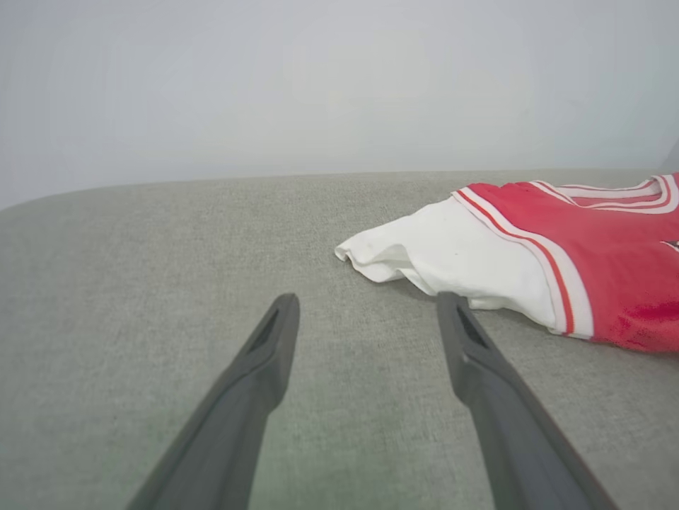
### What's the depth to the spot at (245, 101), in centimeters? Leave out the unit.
48.0

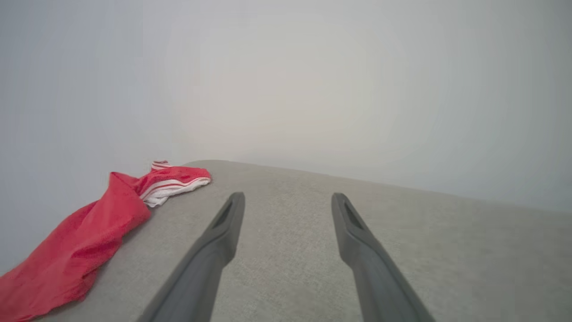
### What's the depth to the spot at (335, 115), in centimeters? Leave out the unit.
55.2

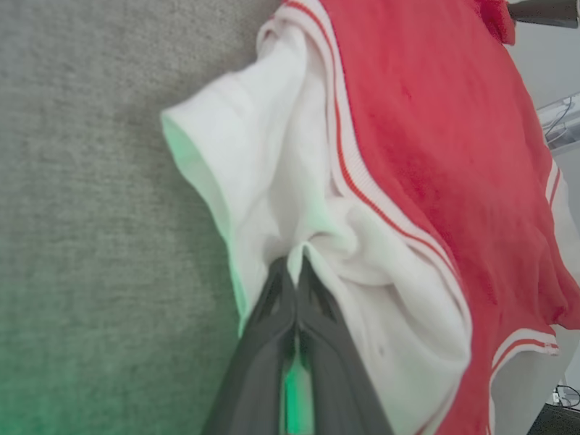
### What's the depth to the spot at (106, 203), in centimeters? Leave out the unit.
8.2

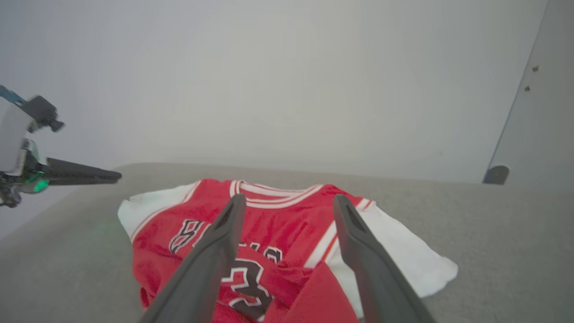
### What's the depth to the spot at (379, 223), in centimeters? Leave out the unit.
27.3

